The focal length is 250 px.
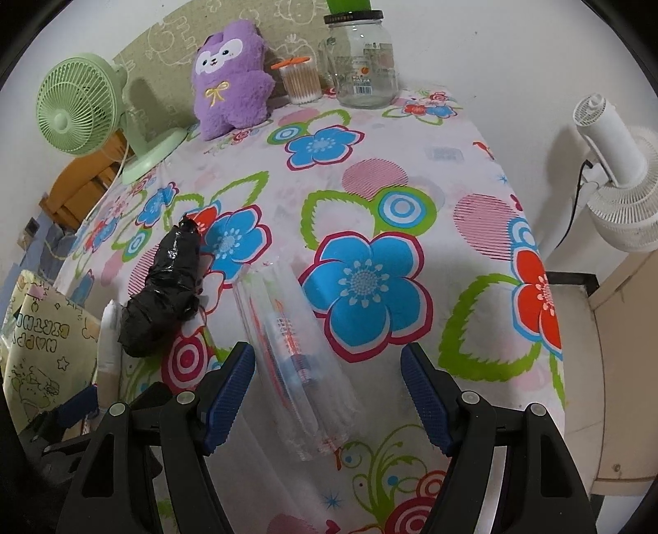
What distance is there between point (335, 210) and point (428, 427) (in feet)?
0.50

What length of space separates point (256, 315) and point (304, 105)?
1.109 ft

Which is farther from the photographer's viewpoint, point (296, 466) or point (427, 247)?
point (427, 247)

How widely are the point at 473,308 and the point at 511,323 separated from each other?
27mm

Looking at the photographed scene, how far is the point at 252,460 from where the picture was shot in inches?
4.17

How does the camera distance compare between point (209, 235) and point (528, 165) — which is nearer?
point (209, 235)

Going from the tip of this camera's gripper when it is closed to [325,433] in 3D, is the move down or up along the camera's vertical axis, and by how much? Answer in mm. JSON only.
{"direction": "down", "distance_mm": 37}

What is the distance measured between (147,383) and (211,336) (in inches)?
2.74

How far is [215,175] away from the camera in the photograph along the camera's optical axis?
10.11 inches

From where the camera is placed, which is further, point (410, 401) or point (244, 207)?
point (244, 207)

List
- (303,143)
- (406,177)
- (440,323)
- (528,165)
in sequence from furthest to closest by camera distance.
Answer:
(528,165) > (303,143) > (406,177) > (440,323)

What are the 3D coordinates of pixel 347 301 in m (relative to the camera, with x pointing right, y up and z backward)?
(0.012, -0.012, -0.143)

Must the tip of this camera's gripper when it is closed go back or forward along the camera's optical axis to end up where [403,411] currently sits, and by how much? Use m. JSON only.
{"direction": "back", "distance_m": 0.022}

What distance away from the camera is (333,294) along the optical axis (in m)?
0.15

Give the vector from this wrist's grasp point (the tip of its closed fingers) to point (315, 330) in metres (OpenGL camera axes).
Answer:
(-0.007, 0.011, -0.001)

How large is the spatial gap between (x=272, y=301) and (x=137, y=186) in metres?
0.41

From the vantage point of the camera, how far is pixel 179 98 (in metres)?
0.38

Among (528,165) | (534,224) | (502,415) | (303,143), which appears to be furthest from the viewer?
(534,224)

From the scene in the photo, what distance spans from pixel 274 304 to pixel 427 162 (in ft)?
0.58

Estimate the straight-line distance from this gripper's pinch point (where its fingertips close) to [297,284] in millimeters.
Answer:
43

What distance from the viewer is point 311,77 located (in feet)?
0.97

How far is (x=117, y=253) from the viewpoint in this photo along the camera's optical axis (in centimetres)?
23.6

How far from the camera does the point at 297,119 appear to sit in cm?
29.0

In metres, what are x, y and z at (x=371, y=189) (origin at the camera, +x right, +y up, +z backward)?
(0.035, 0.071, -0.187)

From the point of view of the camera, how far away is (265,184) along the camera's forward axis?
0.22m

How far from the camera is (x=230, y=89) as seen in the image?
0.27 m

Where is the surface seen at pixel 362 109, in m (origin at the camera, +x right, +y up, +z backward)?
(0.047, 0.226, -0.275)
